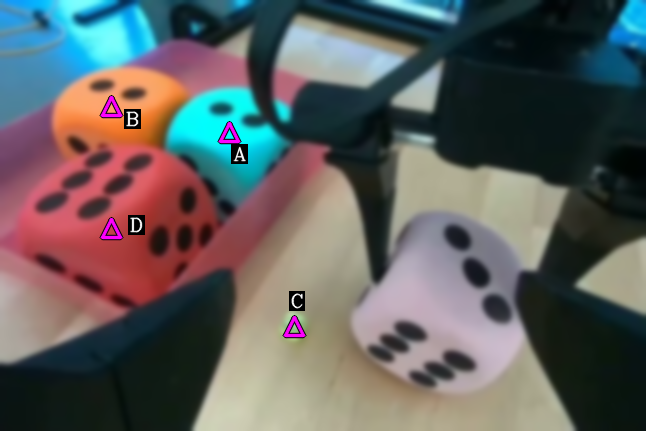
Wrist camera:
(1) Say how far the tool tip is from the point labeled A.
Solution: 7.5 inches.
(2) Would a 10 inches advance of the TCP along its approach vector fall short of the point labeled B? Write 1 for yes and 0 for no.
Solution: 0
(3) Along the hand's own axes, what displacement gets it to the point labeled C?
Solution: 1.5 inches to the left; 4.0 inches down; 4.9 inches forward.
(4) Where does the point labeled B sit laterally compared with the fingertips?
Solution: 6.5 inches to the left.
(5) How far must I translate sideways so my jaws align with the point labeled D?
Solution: 4.7 inches to the left.
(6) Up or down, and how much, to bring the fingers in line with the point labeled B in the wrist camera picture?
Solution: 1.5 inches up.
